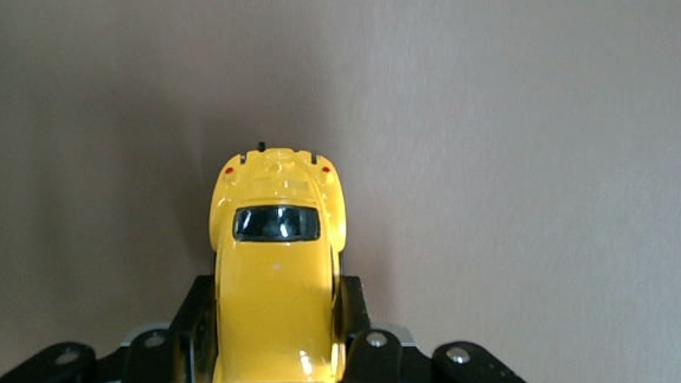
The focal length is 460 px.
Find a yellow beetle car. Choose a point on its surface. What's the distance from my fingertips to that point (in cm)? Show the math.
Where the fingertips would meet: pixel (276, 301), depth ≈ 16.4 cm
Yellow beetle car: pixel (276, 210), depth ≈ 13.8 cm
Forward = object depth - fingertip depth = 13.8 - 16.4 = -2.6 cm
Right of the fingertips ≈ 0.2 cm
Down from the fingertips ≈ -3.7 cm
Straight-line distance = √(forward² + right² + down²) = √((-2.6)² + 0.2² + (-3.7)²) = 4.5 cm
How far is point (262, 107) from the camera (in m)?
0.167
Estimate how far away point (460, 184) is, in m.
0.169
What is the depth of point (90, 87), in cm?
16.6
